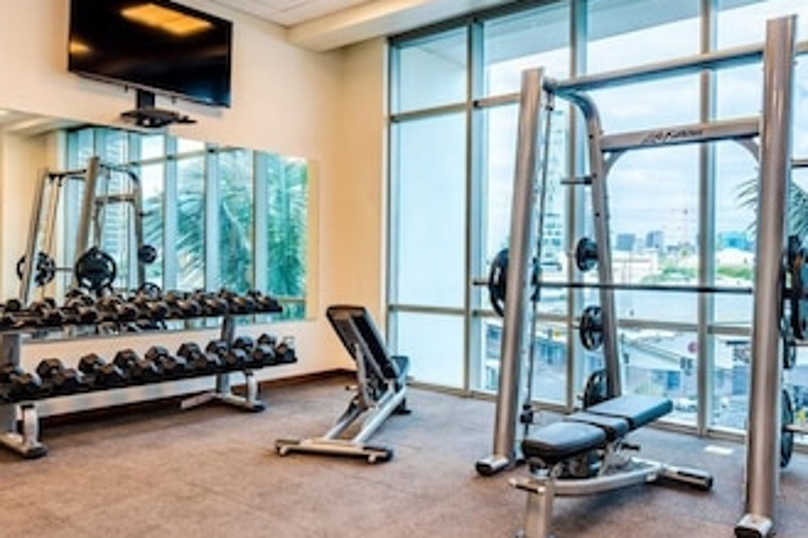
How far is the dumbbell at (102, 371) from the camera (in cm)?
460.2
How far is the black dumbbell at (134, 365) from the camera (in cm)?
477.3
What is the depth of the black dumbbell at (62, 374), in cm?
437.9
